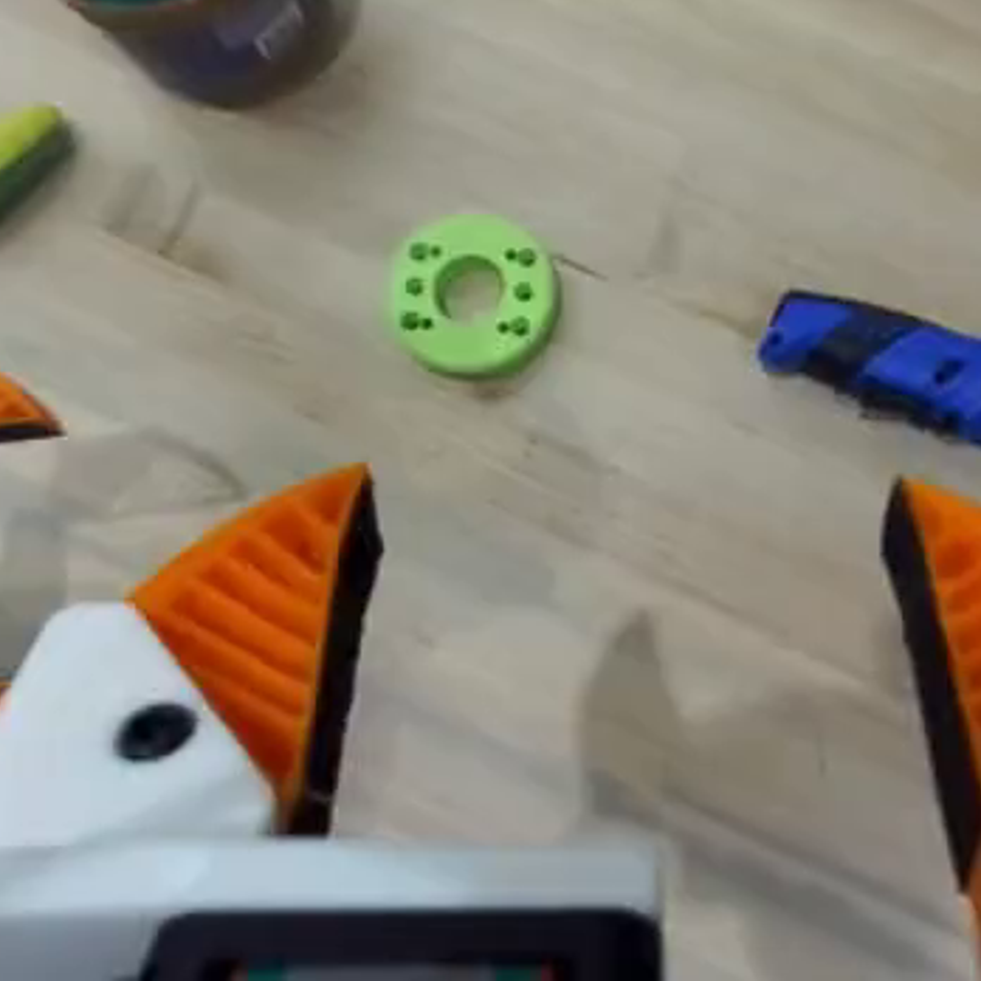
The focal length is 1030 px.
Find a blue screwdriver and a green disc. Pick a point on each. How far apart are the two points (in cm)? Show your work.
Blue screwdriver: at (951, 379), depth ≈ 50.0 cm
Green disc: at (480, 348), depth ≈ 52.9 cm
Difference across the image ≈ 23.3 cm
Depth difference = 52.9 - 50.0 = 2.9 cm
Straight-line distance = √(difference across the image² + depth difference²) = √(23.3² + 2.9²) = 23.5 cm
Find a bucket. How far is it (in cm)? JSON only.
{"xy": [229, 40], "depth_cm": 52.8}
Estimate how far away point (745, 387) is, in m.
0.54
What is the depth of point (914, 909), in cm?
48.0
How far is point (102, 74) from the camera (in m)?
0.59
